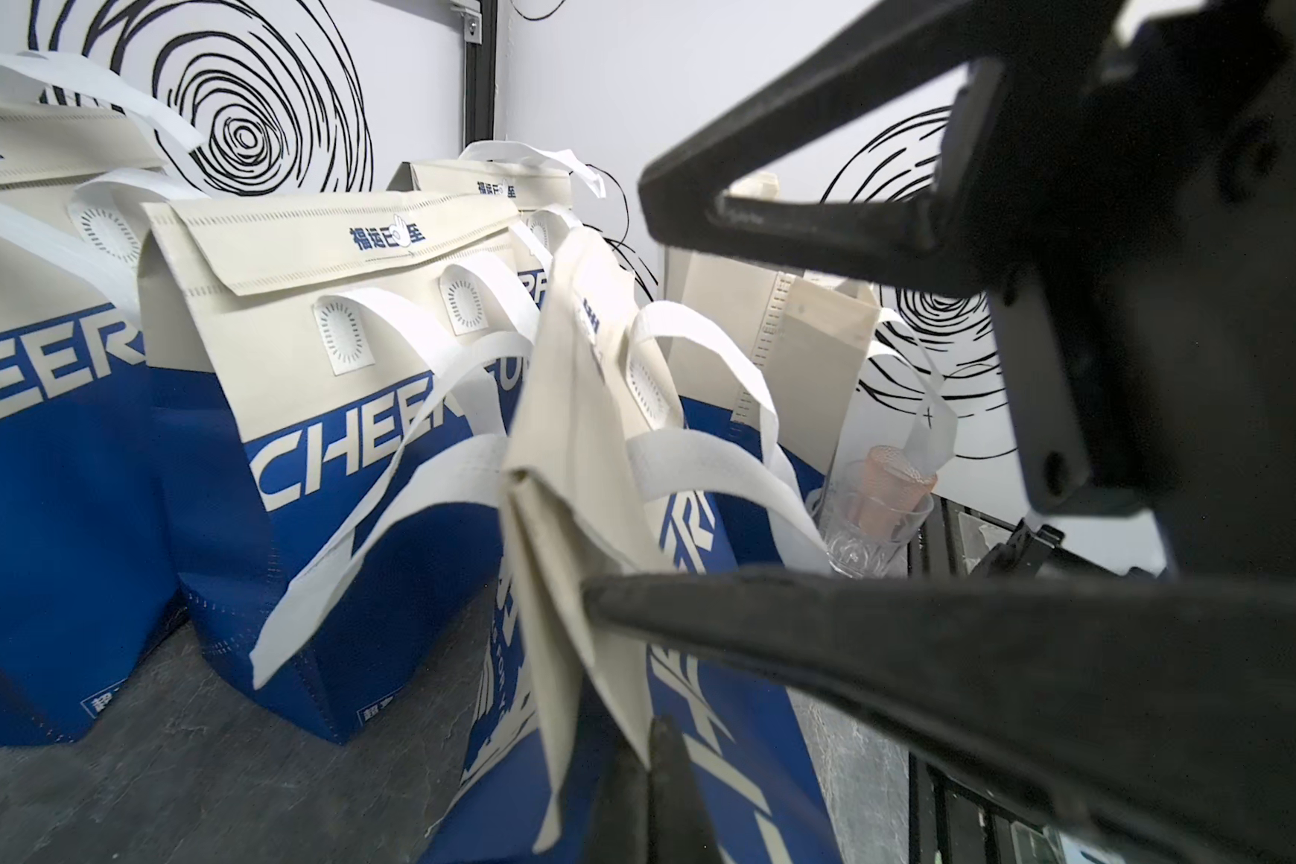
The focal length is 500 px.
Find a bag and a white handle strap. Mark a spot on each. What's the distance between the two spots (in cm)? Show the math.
Bag: at (319, 302), depth ≈ 22.3 cm
White handle strap: at (51, 237), depth ≈ 21.1 cm
Offset in the image plane ≈ 10.8 cm
Depth offset = 22.3 - 21.1 = 1.2 cm
Distance = √(offset in the image plane² + depth offset²) = √(10.8² + 1.2²) = 10.9 cm
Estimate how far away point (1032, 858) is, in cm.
31.2
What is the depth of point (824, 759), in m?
0.342
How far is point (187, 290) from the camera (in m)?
0.181
